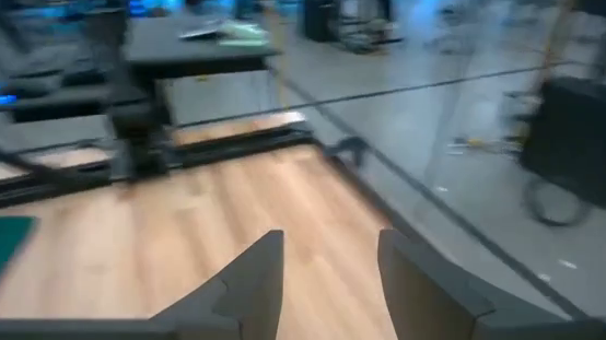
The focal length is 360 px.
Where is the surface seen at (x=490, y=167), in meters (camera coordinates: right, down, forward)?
(1.241, -0.013, 2.331)

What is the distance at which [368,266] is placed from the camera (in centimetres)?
51.9

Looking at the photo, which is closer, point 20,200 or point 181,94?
point 20,200

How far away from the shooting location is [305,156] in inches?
30.77

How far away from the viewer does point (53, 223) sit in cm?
58.9

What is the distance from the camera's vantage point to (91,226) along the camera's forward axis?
58.3 cm

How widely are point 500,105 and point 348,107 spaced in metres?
1.40

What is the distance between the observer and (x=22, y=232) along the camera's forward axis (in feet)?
1.82

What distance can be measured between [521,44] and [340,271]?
581.0 cm

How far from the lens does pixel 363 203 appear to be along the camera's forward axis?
2.116ft

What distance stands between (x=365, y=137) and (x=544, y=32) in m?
4.31

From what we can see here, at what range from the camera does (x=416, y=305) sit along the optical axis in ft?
0.26

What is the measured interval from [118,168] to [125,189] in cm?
4.5

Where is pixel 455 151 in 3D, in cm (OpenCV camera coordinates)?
(108.8, -13.1, 252.0)

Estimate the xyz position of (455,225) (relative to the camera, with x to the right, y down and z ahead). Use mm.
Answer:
(802, 294, 1847)

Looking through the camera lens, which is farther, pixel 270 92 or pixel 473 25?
pixel 473 25

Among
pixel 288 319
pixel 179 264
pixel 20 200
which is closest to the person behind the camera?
pixel 288 319

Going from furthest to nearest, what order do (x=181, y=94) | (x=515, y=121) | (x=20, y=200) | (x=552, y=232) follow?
(x=181, y=94), (x=515, y=121), (x=552, y=232), (x=20, y=200)

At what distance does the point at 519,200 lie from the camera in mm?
2029

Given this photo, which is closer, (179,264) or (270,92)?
(179,264)

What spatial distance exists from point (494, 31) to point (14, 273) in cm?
655.7

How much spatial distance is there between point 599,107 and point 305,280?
83.29 inches

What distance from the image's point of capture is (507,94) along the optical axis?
3.22 meters
